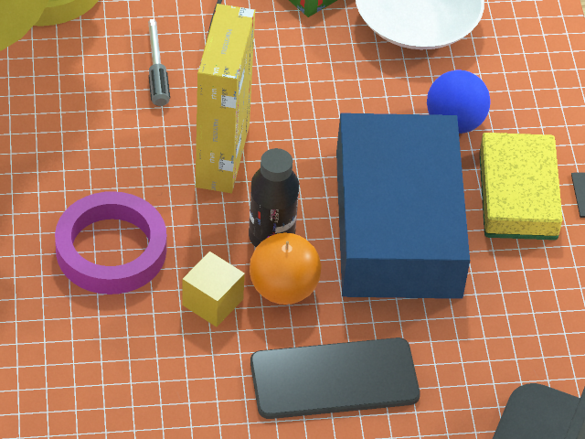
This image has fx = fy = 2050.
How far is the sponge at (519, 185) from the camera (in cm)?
202.3
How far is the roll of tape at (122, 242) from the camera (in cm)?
197.5
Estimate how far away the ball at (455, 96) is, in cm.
208.3
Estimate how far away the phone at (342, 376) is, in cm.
191.0
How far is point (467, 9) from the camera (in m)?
2.188
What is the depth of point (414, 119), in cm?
202.6
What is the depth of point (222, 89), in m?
1.916
